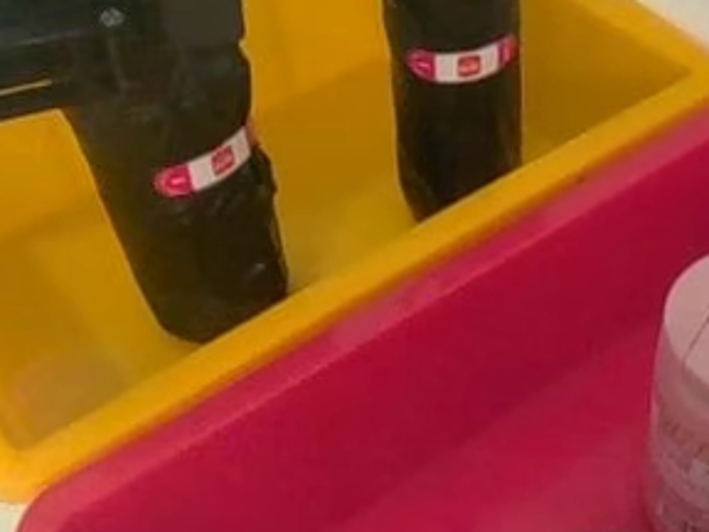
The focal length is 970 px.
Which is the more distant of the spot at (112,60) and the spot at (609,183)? the spot at (609,183)
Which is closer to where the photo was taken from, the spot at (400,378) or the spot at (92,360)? the spot at (400,378)
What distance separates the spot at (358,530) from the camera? 10.8 inches
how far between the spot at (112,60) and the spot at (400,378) 3.9 inches
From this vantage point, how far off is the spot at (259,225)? 11.6 inches
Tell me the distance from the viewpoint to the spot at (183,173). 10.5 inches
